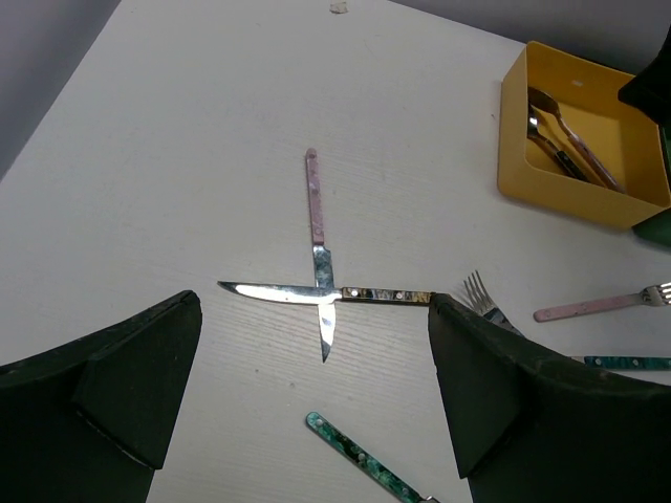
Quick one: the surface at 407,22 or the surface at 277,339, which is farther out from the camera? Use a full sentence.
For the surface at 277,339 versus the surface at 407,22, the deeper object is the surface at 407,22.
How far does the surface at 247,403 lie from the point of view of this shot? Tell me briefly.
The depth of the surface at 247,403 is 35.7 cm.
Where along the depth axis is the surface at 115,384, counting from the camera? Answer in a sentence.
The distance between the camera and the surface at 115,384 comes out to 9.1 cm.
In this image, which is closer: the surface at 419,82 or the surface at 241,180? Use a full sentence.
The surface at 419,82 and the surface at 241,180 differ in depth, and the closer of them is the surface at 241,180.
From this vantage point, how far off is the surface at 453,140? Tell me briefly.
The depth of the surface at 453,140 is 51.6 cm.
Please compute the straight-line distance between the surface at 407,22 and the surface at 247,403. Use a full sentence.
The Euclidean distance from the surface at 407,22 to the surface at 247,403 measures 55.4 cm.
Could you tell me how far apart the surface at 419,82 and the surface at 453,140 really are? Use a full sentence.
The distance separating the surface at 419,82 and the surface at 453,140 is roughly 9.9 cm.
